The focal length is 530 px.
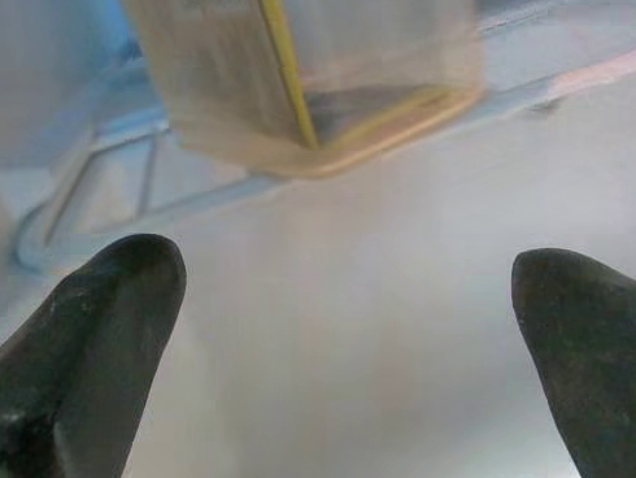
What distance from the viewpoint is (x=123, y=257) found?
8.5 cm

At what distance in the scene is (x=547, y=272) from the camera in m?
0.093

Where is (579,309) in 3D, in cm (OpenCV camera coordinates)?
(3.9, 1.0, 8.1)

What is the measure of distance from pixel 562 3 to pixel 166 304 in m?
0.220

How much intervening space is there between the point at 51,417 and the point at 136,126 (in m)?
0.164

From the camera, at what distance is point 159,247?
0.304 feet

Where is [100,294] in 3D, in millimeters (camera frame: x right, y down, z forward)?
(-30, 8, 74)

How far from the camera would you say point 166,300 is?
0.311ft

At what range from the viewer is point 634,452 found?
0.220 feet

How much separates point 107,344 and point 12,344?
0.036 ft

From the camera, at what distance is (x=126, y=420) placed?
0.076 m

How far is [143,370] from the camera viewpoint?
8.3 centimetres

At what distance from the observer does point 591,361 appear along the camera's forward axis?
0.076m

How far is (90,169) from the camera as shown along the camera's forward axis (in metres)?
0.186

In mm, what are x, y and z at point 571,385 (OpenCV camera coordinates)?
(38, 22, 81)
